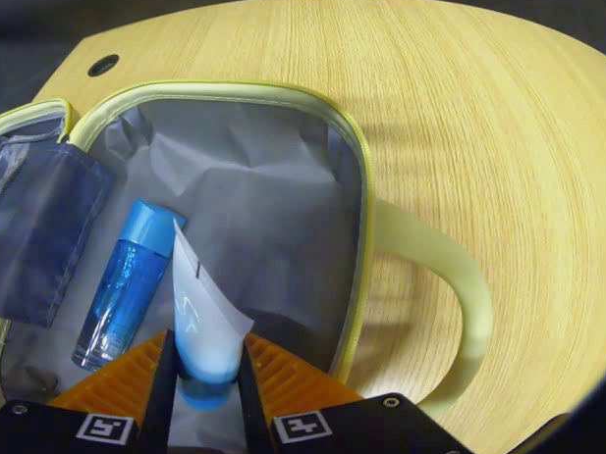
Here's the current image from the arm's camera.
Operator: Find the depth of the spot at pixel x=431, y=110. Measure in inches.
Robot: Roughly 10.2 inches.
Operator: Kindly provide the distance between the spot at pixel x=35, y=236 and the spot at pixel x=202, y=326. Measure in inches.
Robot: roughly 6.0 inches
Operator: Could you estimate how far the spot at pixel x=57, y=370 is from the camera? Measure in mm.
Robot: The spot at pixel x=57, y=370 sits about 171 millimeters away.
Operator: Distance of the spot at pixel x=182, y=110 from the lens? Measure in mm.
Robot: Roughly 210 millimeters from the viewpoint.
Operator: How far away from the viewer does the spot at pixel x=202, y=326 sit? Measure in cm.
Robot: Around 11.7 centimeters.
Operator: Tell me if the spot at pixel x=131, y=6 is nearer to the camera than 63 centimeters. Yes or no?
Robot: Yes.
